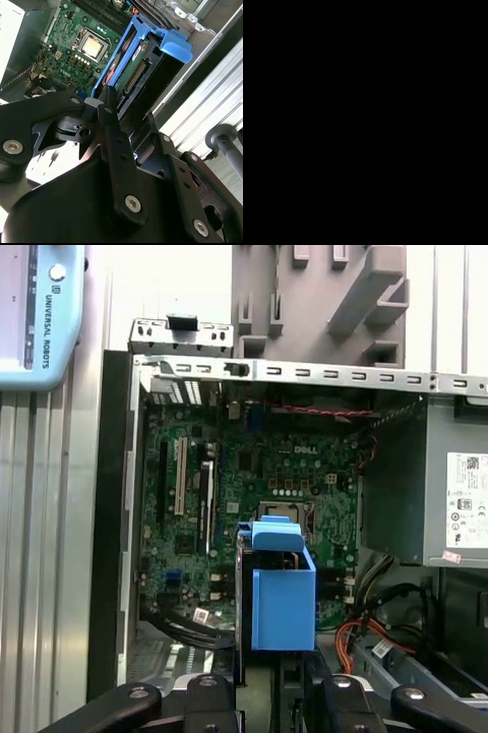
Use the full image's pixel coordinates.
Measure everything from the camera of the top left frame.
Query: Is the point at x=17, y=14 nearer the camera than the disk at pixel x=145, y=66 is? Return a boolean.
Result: false
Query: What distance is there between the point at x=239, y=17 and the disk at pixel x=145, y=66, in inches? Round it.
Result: 8in
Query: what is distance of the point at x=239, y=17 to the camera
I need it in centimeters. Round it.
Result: 25cm
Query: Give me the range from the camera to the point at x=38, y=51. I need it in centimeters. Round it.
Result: 42cm
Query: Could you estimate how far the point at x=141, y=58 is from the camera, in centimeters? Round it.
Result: 13cm
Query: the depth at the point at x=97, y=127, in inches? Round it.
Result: 4in
